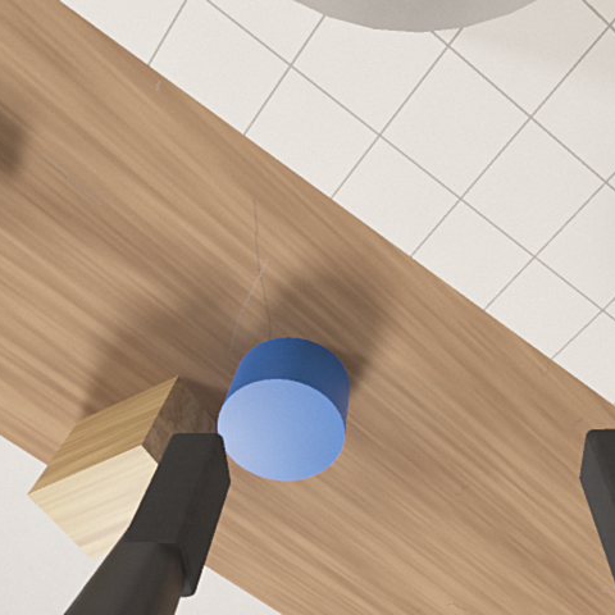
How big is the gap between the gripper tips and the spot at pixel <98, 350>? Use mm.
My estimate: 159 millimetres.
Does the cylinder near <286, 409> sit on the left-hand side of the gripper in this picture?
yes
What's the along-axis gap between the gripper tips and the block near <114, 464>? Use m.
Estimated 0.070 metres.
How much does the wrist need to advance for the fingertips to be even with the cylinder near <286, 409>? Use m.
0.083 metres ahead.
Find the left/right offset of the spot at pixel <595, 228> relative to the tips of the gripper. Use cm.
6.1 centimetres right, approximately.
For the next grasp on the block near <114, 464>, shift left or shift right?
Left, judging by the image.
